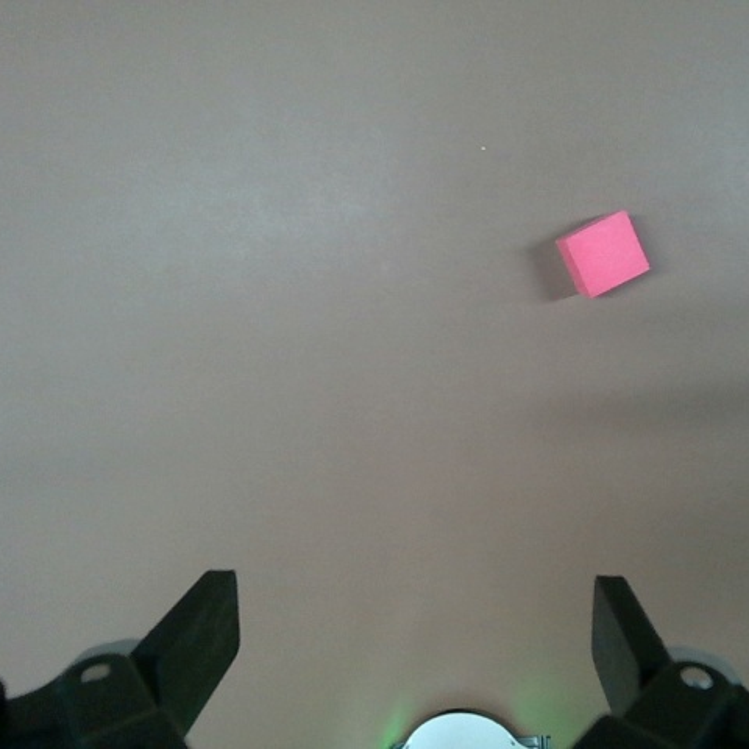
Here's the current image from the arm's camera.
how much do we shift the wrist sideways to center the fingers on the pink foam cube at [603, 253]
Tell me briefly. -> Just about 0.143 m to the right.
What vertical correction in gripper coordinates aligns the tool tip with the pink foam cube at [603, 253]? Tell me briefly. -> You'd move 0.143 m up.
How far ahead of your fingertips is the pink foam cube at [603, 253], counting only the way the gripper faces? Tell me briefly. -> 0.392 m or so.
